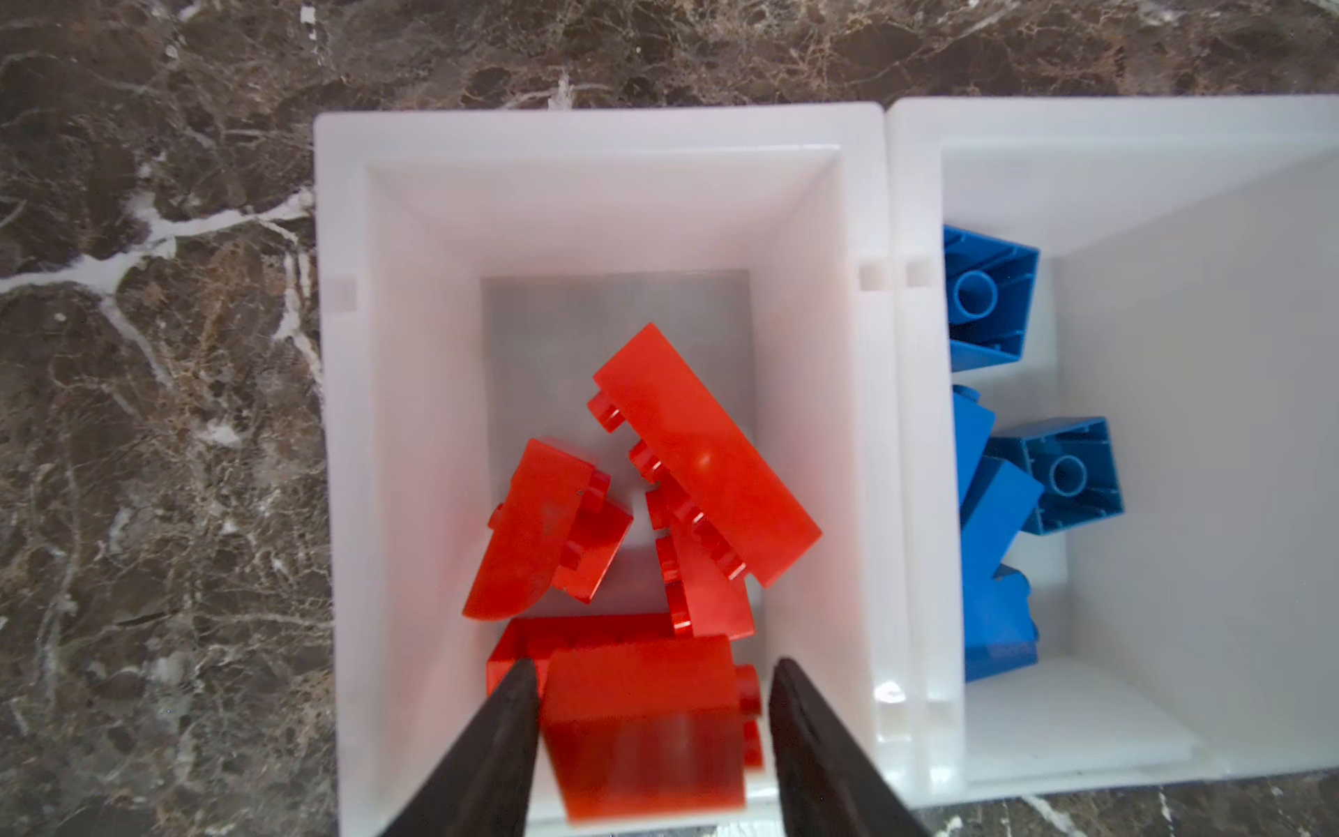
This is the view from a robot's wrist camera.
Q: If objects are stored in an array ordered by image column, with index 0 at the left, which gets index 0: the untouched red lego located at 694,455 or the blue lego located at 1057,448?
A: the untouched red lego
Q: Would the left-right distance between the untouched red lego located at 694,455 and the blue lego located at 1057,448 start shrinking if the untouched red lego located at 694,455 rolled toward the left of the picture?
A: no
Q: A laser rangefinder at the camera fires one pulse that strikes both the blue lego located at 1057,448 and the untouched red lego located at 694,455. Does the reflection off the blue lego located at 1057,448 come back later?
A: yes
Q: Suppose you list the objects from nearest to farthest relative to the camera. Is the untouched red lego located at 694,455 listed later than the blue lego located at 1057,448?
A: no
